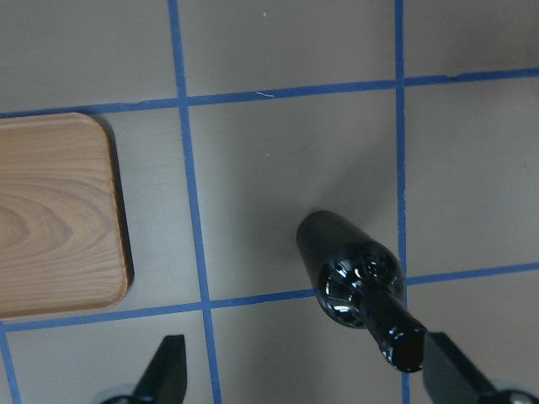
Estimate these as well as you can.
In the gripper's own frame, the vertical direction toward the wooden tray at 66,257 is down.
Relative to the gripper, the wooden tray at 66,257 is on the left.
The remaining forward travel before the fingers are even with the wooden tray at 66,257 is 28.2 centimetres.
